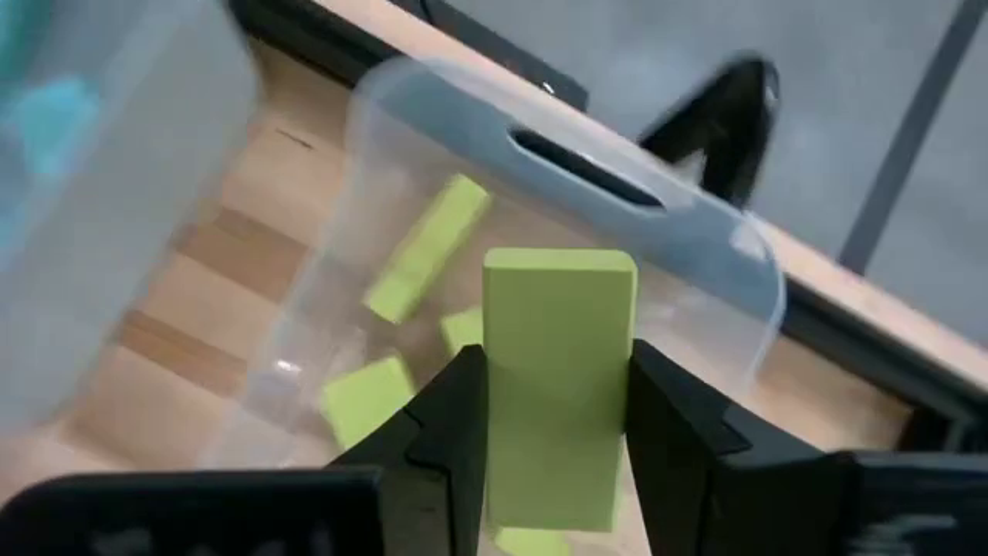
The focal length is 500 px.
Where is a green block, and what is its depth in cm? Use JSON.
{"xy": [440, 230], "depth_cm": 19.0}
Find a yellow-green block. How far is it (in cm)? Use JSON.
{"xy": [372, 393], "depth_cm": 18.3}
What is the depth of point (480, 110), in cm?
16.1
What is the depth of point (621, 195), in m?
0.182
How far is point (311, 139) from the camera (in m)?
0.220
